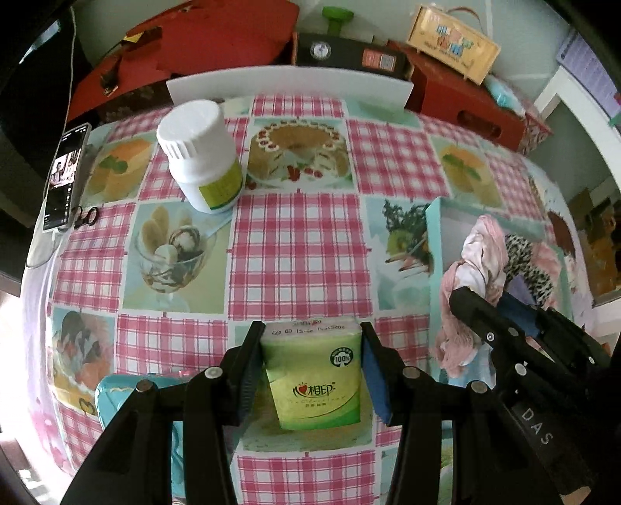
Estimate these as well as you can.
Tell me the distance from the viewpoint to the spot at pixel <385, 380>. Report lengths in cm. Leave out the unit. 7.4
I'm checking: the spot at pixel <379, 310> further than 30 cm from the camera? nope
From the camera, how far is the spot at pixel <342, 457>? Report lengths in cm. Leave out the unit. 15.6
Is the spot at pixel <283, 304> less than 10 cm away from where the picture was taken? nope
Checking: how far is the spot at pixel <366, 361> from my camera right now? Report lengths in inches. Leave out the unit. 3.9
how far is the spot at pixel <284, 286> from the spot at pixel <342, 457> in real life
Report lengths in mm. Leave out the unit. 160
